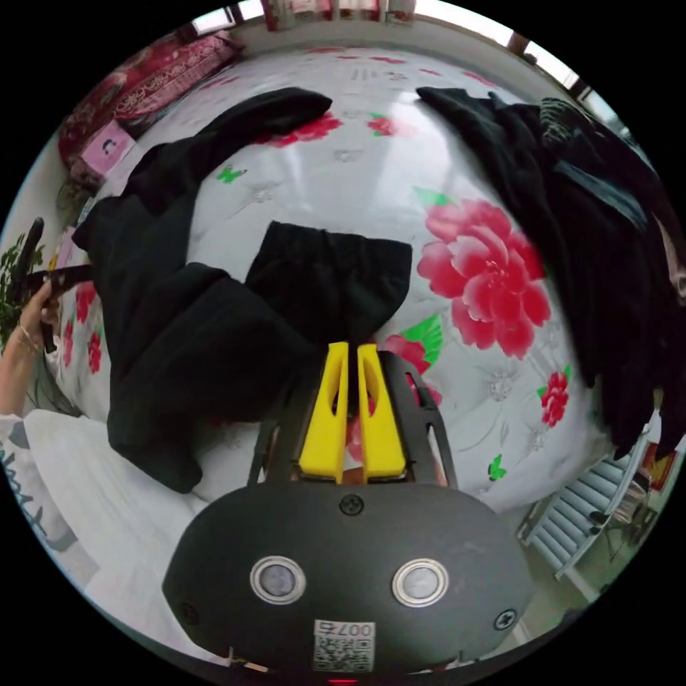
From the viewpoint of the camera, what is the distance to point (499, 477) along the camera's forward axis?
189 mm

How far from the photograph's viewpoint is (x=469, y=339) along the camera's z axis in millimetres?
197

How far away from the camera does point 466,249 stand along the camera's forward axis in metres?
0.196

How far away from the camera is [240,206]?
8.07 inches

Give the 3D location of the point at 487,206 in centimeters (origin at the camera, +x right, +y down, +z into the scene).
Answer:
(21.1, -21.1, 19.6)

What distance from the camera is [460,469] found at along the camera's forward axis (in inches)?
7.60

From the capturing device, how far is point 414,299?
19.8cm

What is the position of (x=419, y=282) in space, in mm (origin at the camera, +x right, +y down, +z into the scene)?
(83, -75, 198)

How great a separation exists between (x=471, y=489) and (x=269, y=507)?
273 millimetres

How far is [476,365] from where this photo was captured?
196 mm

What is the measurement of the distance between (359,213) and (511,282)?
0.212 meters

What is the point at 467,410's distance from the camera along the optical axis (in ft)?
0.644

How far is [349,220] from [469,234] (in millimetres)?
152

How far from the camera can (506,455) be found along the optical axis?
0.191 meters

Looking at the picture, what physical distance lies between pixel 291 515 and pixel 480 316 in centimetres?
24.7

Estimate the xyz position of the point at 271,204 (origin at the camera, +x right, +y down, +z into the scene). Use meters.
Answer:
(-0.090, -0.187, 0.203)

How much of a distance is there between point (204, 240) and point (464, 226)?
342 millimetres

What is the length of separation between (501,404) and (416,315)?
15.6cm
